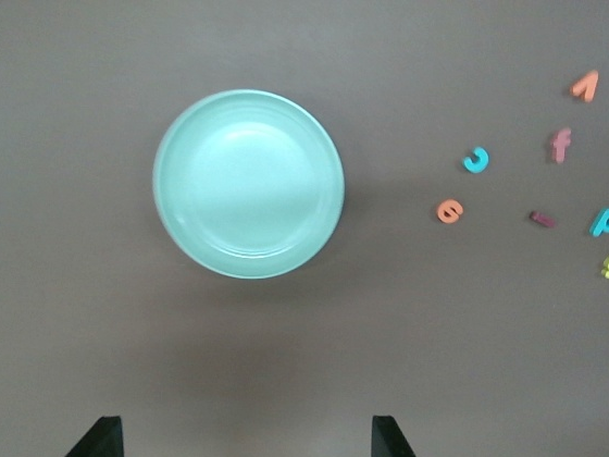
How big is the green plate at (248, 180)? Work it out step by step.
True size ≈ 19.8 cm
Edges: (153, 184), (343, 184)
Size in the image = 343 − 153 = 190 px
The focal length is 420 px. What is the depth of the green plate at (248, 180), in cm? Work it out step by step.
Distance = focal length × true size / size in the image = 420 × 19.8 / 190 = 43.8 cm
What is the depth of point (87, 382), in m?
0.554
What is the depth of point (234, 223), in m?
0.473
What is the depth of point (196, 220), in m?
0.470
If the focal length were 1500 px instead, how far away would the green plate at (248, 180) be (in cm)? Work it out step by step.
Distance = focal length × true size / size in the image = 1500 × 19.8 / 190 = 156.3 cm
